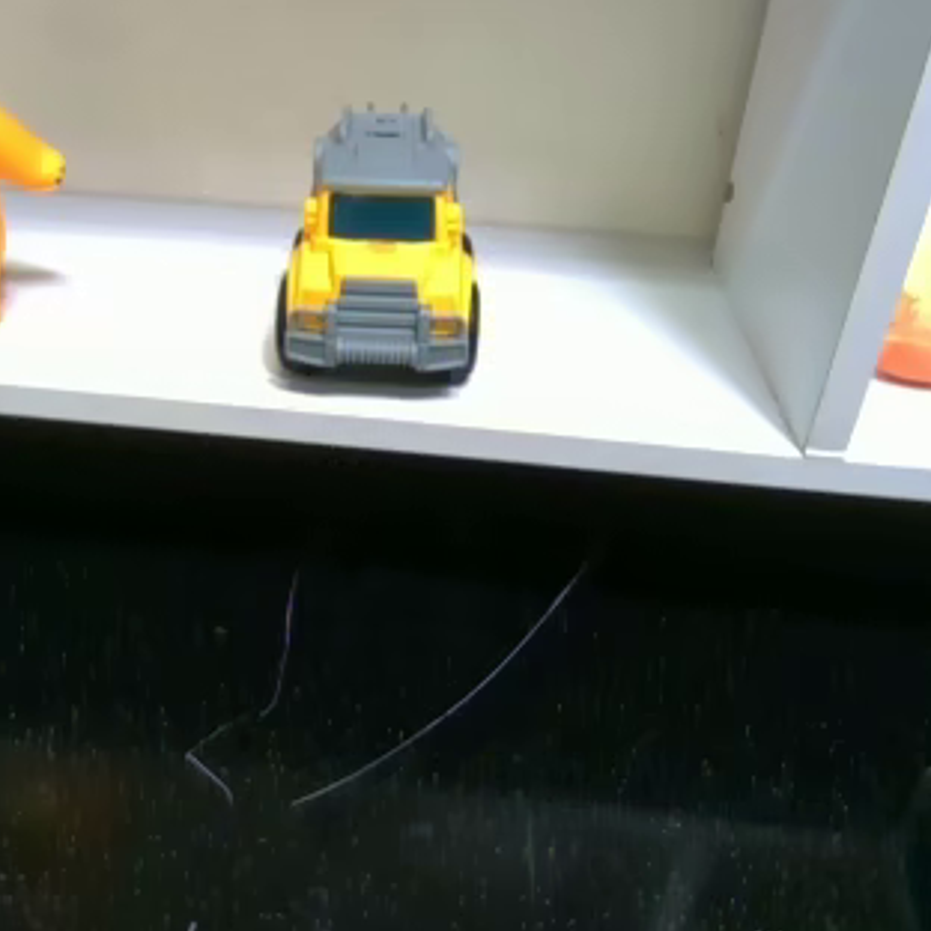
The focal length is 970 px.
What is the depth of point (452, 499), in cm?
43.0
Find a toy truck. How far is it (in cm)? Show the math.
Position in the image: (377, 311)
Opposite edges: (295, 238), (468, 248)
Size in pixels = √((468 - 295)² + (248 - 238)²) = 173 px
True size ≈ 5.3 cm
Distance from the camera = focal length · true size / size in pixels = 970 · 5.3 / 173 = 29.7 cm
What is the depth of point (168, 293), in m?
0.372
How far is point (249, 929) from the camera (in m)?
0.255
